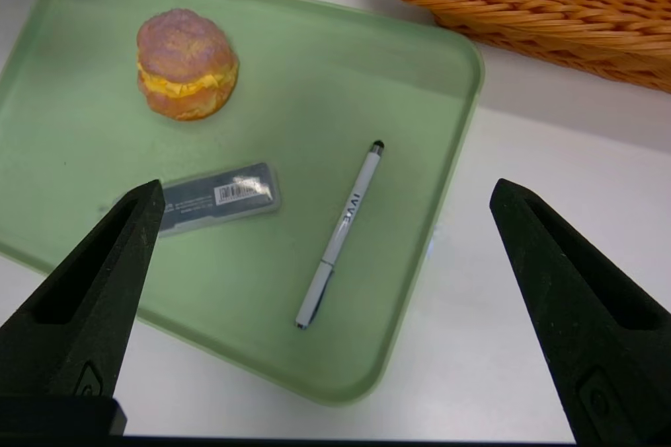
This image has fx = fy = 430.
I'd like to know the width of the small round bun. Answer: roughly 7.1 cm
Find the distance between the slim white pen and the camera. Answer: It's roughly 28.9 cm from the lens.
